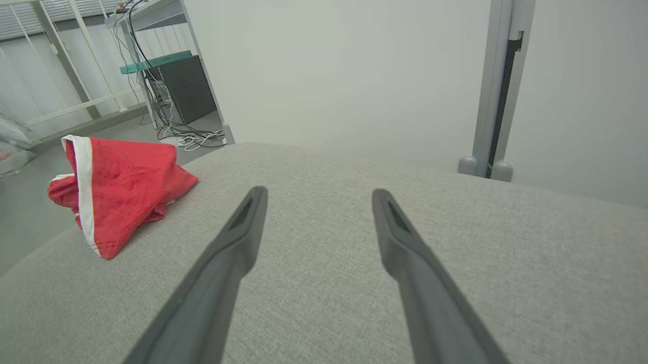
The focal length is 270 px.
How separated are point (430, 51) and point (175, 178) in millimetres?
552

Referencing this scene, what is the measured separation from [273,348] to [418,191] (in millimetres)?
238

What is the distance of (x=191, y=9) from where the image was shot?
3.125 ft

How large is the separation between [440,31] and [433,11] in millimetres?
41

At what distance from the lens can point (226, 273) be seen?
7.0 centimetres

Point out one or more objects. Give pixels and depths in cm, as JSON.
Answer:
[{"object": "garment", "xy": [119, 191], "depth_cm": 33.4}]

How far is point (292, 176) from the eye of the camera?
0.413m

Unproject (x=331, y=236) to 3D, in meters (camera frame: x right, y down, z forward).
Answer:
(0.008, 0.056, 0.278)

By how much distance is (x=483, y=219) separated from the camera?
271 millimetres

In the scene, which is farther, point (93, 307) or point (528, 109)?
point (528, 109)

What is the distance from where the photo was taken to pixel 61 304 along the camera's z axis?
0.266m

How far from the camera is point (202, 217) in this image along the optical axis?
0.349 metres

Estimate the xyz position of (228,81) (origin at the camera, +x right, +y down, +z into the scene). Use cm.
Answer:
(-37.4, -39.3, 104.0)

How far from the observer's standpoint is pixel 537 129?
0.519 m

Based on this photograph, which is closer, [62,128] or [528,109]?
[528,109]

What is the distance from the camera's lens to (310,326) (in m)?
0.199

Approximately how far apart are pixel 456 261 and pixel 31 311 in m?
0.433

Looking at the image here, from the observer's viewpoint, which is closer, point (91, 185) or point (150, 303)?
point (150, 303)
